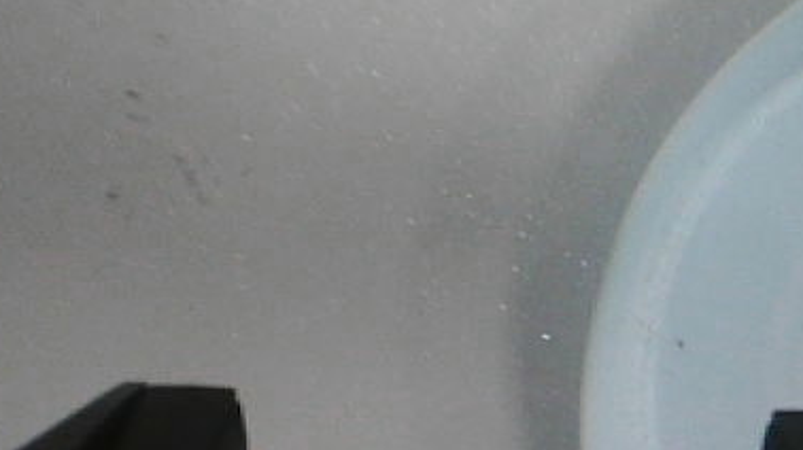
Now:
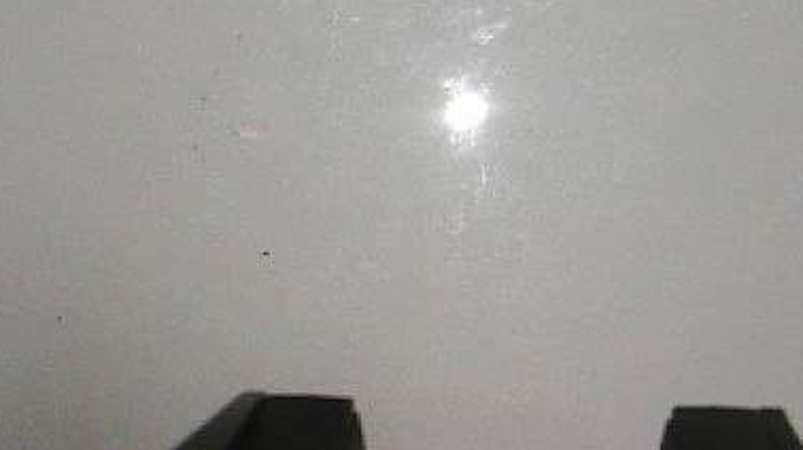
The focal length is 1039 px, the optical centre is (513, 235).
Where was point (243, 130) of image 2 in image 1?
[218, 170]
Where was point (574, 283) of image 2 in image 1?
out of view
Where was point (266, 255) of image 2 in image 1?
hidden
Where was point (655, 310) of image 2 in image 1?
out of view
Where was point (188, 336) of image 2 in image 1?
out of view
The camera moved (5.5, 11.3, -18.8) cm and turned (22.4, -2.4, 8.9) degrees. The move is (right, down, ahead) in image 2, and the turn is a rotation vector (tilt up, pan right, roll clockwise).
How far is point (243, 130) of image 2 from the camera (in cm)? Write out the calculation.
Match in image 1: (218, 170)
Lens distortion: small
Without the rotation = (218, 170) rotated by (-22.4, 2.4, -8.9) degrees = (274, 633)
Shift in y = 633 - 130 = 503 px
Pixels from centre = 633 - 235 = 398 px
Depth = (focal length * move down - pixels from centre * move ahead) / shift = (1039 * 11.3 - 398 * (-18.8)) / 503 = (11740.7 - (-7482.4)) / 503 = 19223.1 / 503 = 38.2 cm
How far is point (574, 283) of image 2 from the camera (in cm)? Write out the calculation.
Match in image 1: out of view, so can't triangulate
Depth ~ 34.9 cm
